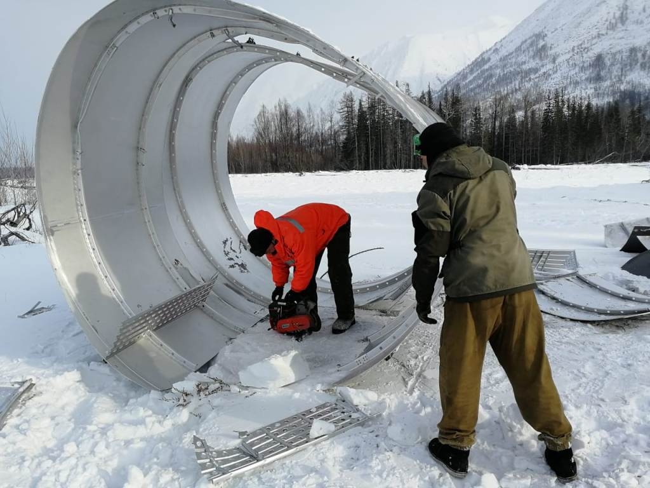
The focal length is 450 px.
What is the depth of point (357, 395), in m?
3.240
